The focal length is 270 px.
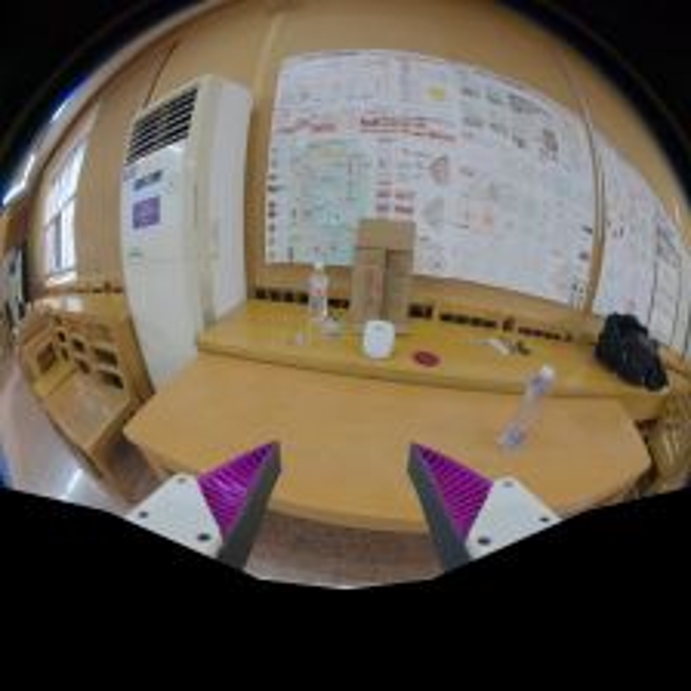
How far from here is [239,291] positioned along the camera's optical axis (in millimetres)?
1183

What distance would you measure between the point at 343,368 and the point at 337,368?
0.020 meters

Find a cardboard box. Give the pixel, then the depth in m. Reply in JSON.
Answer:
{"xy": [384, 269], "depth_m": 0.997}

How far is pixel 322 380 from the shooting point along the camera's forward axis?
795 mm

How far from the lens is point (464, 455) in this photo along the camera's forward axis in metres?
0.555

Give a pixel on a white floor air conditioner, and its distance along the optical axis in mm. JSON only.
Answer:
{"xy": [180, 223], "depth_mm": 739}

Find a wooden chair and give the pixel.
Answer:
(78, 377)

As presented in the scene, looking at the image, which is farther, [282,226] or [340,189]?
[282,226]

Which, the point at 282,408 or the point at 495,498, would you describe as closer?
the point at 495,498

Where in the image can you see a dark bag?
[630, 350]

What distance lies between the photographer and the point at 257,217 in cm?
112.1

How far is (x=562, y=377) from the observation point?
76.9 centimetres

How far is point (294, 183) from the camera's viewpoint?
102.4 centimetres

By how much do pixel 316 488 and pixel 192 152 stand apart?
1046 mm

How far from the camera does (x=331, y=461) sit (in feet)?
1.758

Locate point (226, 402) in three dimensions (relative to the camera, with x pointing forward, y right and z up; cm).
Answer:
(66.7, -32.1, -15.6)

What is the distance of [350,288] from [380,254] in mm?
326

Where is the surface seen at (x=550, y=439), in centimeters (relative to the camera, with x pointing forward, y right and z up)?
(56.9, 59.1, -27.5)

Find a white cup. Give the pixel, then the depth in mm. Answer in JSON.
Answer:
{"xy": [380, 340], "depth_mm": 784}

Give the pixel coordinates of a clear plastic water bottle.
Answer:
(529, 405)

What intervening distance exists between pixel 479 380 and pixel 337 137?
1106 mm

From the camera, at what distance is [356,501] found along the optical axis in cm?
44.8

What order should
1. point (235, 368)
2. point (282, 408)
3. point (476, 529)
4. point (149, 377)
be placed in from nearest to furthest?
point (476, 529) → point (282, 408) → point (235, 368) → point (149, 377)
